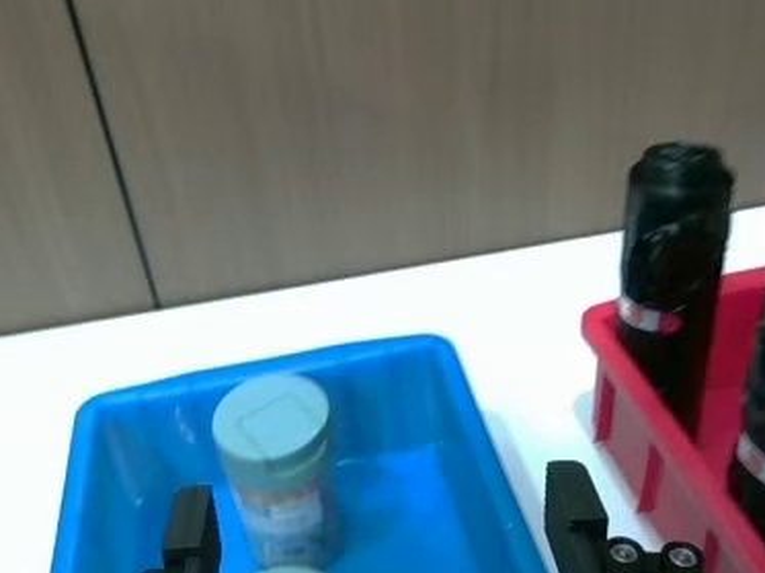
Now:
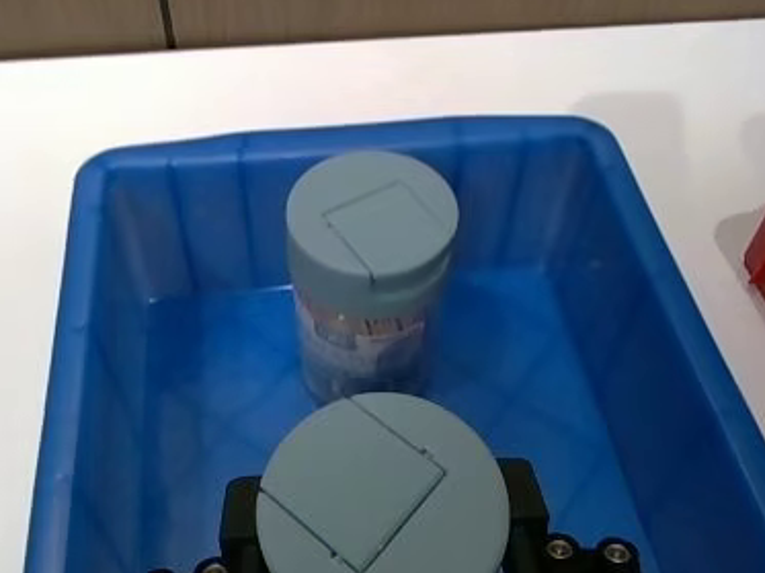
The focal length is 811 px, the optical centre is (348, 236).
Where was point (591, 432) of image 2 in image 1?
[467, 569]
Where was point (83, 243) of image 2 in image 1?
[80, 459]
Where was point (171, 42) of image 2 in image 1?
[157, 303]
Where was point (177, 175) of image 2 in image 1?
[147, 406]
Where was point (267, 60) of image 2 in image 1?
[229, 310]
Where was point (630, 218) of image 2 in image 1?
[461, 402]
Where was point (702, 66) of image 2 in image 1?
[568, 275]
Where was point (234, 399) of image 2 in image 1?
hidden
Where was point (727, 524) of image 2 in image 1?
out of view
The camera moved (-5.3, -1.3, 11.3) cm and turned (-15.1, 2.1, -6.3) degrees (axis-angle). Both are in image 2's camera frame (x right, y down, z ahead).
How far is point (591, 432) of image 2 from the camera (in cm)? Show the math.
Match in image 1: (467, 569)
Lens distortion: small
Without the rotation = (467, 569) rotated by (15.1, -2.1, 6.3) degrees = (406, 347)
Shift in x = 406 − 591 = -185 px
Pixels from centre = 406 − 348 = 58 px
Depth = (focal length × move right − pixels from centre × move ahead) / shift = (811 × (-5.3) − 58 × 11.3) / (-185) = (-4298.3 − 655.4) / (-185) = -4953.7 / (-185) = 26.8 cm
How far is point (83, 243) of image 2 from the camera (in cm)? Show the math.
Match in image 1: (80, 459)
Lens distortion: small
Without the rotation = (80, 459) rotated by (15.1, -2.1, 6.3) degrees = (45, 210)
Shift in x = 45 − 83 = -38 px
Pixels from centre = 45 − 348 = -303 px
Depth = (focal length × move right − pixels from centre × move ahead) / shift = (811 × (-5.3) − (-303) × 11.3) / (-38) = (-4298.3 − (-3423.9)) / (-38) = -874.4 / (-38) = 23.0 cm
